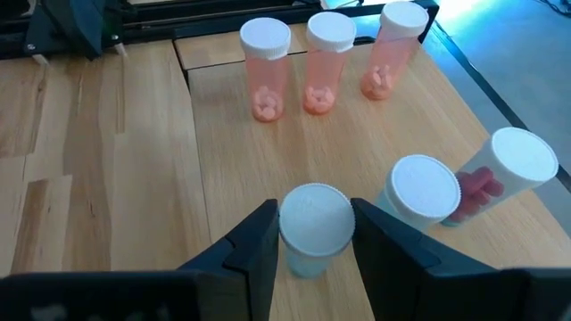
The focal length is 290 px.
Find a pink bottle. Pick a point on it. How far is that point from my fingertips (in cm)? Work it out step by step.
Where the fingertips would meet: pixel (319, 209), depth ≈ 10.9 cm
Pink bottle: pixel (264, 32), depth ≈ 14.9 cm
Forward = object depth - fingertip depth = 14.9 - 10.9 = 4.0 cm
Right of the fingertips ≈ -2.5 cm
Down from the fingertips ≈ -8.5 cm
Total distance = √(forward² + right² + down²) = √(4.0² + (-2.5)² + (-8.5)²) = 9.7 cm
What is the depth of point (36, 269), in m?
0.273
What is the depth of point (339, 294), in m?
0.145
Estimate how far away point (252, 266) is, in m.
0.063
